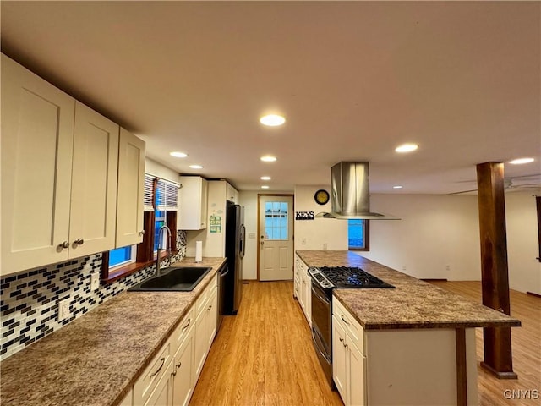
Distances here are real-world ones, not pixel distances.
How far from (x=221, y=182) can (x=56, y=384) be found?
10.0 ft

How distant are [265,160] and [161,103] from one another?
1.35 meters

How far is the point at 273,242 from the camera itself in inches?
217

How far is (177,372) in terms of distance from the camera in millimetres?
1496

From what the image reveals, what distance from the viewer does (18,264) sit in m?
0.79

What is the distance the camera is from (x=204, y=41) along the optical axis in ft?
2.52

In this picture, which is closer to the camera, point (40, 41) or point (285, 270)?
point (40, 41)

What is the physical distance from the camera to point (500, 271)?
7.55 ft

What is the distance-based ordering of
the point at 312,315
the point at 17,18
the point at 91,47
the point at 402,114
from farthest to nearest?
the point at 312,315
the point at 402,114
the point at 91,47
the point at 17,18

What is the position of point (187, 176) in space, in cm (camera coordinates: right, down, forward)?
(-120, -39, 331)

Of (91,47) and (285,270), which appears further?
(285,270)

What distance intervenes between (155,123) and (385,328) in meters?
1.97

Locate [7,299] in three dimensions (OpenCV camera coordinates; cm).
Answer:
(-119, 44, 103)

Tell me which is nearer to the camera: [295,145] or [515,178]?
[295,145]

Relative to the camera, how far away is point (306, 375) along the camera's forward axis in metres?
2.24

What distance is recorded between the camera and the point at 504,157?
7.44 feet

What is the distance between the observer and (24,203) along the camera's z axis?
82 cm

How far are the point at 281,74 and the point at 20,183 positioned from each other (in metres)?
1.05

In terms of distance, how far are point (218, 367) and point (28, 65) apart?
2680 millimetres

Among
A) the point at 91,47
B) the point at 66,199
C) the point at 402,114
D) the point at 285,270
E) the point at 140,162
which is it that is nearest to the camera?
the point at 91,47

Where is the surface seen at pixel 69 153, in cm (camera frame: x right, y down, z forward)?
(-89, -22, 102)

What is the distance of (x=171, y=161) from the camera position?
254 centimetres

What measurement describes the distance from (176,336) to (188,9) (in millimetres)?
1656
